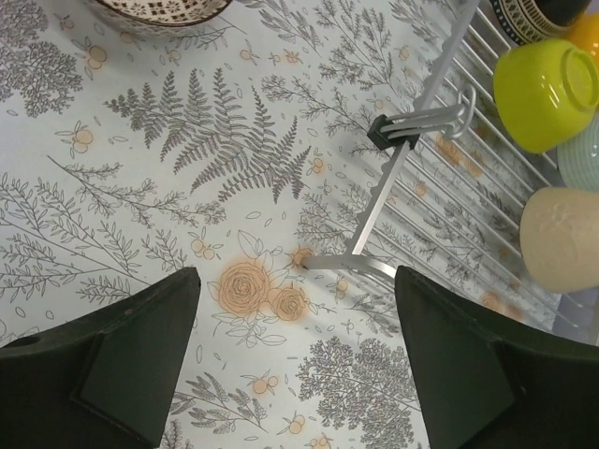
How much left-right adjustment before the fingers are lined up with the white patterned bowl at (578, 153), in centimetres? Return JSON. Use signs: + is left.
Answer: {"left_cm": -29}
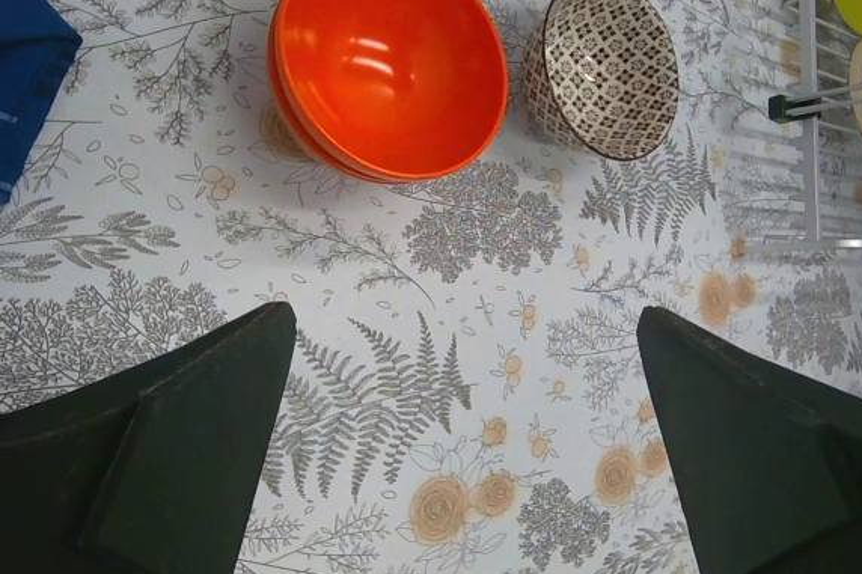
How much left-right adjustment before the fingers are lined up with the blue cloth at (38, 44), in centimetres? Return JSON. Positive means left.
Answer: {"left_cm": 18}
